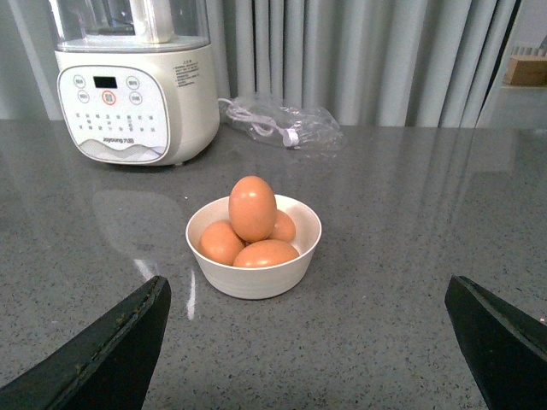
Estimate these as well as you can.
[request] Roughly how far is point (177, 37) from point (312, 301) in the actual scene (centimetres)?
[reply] About 40.4 cm apart.
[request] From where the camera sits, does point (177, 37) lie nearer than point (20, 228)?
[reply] no
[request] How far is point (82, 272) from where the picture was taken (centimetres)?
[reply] Close to 32.1 cm.
